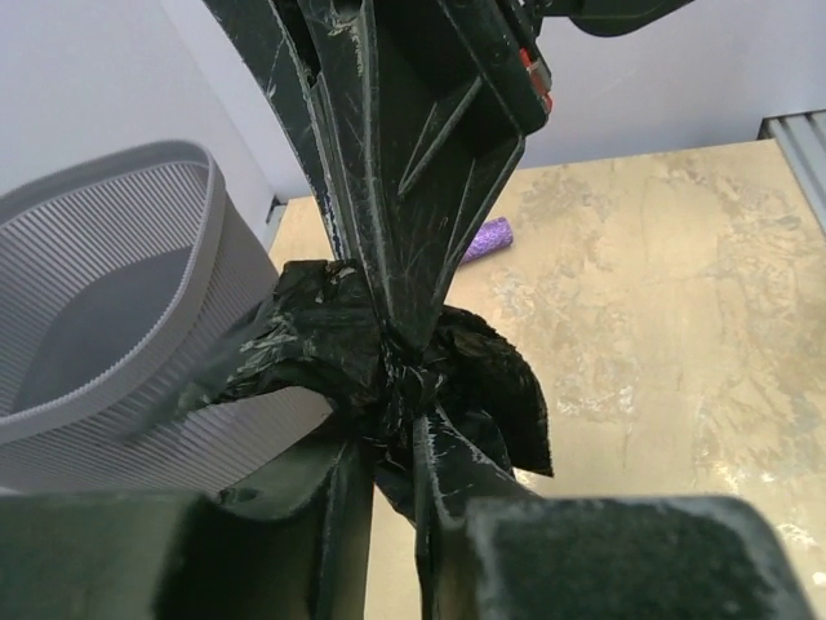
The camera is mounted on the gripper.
Straight-line range from the fingertips to the trash bag at (314, 336): 6 centimetres.
